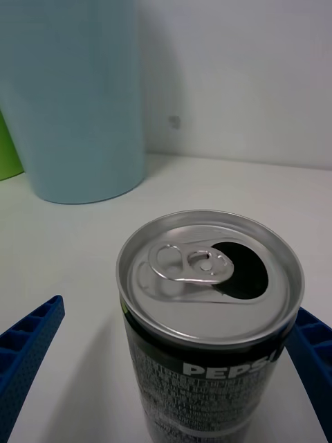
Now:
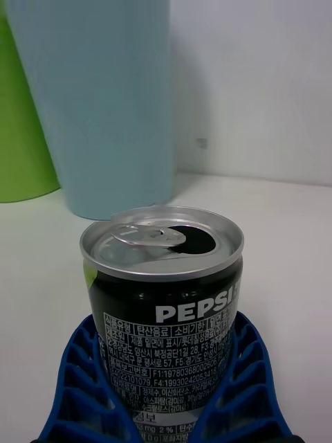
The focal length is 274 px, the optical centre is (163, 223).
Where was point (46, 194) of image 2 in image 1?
[11, 179]
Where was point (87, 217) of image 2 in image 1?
[56, 201]
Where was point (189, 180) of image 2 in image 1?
[162, 161]
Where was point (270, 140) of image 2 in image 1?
[242, 118]
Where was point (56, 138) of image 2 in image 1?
[14, 116]
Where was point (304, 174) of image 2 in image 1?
[277, 153]
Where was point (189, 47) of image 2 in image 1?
[156, 18]
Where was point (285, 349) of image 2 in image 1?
hidden
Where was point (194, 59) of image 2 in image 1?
[163, 32]
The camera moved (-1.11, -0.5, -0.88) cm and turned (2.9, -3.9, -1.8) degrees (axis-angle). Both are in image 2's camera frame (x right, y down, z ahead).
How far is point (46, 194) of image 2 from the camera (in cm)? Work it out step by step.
In image 1: (11, 179)
Lens distortion: small
With the camera's turn undone = (11, 179) rotated by (-2.9, 3.9, 1.8) degrees = (37, 190)
Shift in x = 37 - 46 = -9 px, too small to triangulate
Depth: about 39.9 cm
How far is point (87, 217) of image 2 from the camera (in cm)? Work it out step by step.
In image 1: (56, 201)
Lens distortion: small
With the camera's turn undone = (56, 201) rotated by (-2.9, 3.9, 1.8) degrees = (78, 212)
Shift in x = 78 - 87 = -9 px, too small to triangulate
Depth: about 32.6 cm
